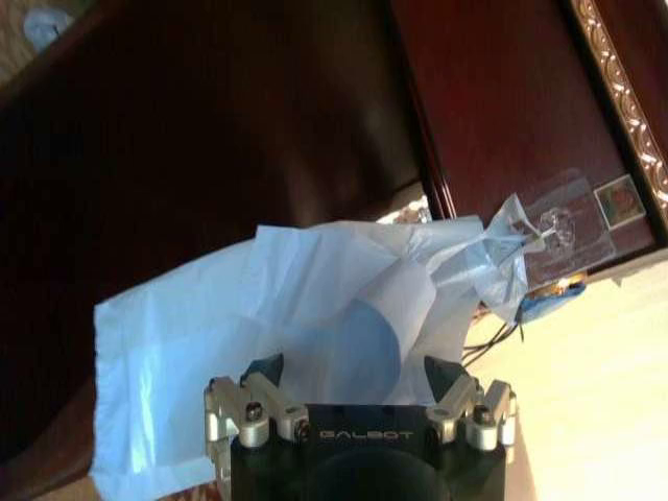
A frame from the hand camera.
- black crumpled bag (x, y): not in frame
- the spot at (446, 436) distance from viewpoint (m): 0.127
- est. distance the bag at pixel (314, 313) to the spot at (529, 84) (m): 0.232
